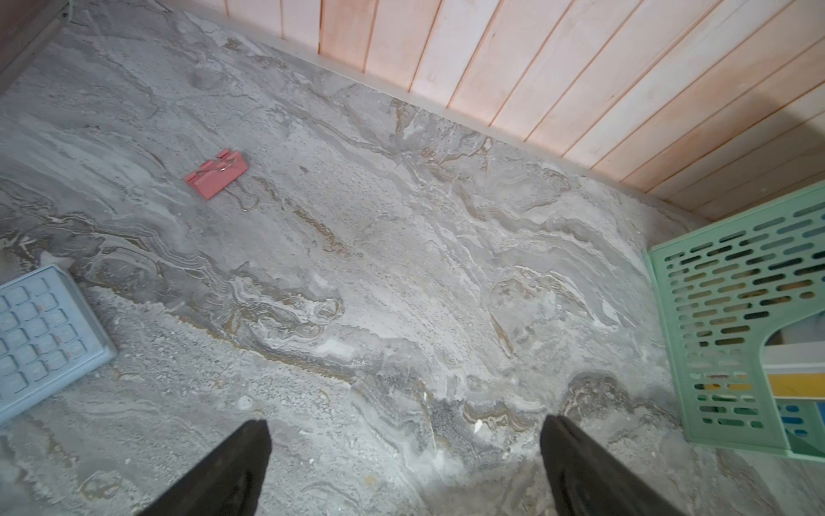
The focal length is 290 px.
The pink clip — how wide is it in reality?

0.031 m

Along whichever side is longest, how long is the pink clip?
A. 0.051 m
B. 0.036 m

A

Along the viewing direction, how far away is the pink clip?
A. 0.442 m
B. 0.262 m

B

